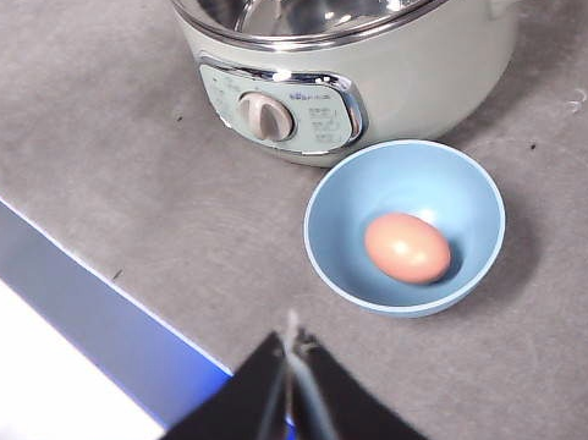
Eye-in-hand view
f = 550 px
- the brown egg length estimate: 58mm.
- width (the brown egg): 40mm.
